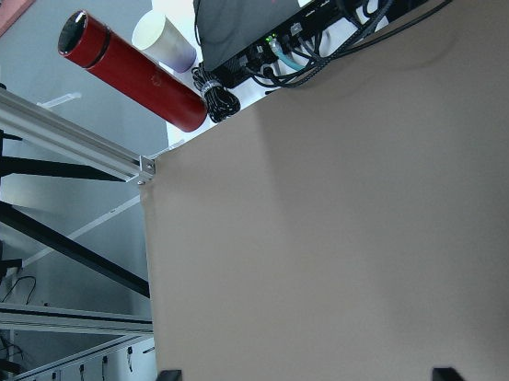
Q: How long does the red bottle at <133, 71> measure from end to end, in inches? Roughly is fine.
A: 9
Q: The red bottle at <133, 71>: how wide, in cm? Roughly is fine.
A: 6
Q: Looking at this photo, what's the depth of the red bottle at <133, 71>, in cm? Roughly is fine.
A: 58
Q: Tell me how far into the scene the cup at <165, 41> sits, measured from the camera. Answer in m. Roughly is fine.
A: 0.69
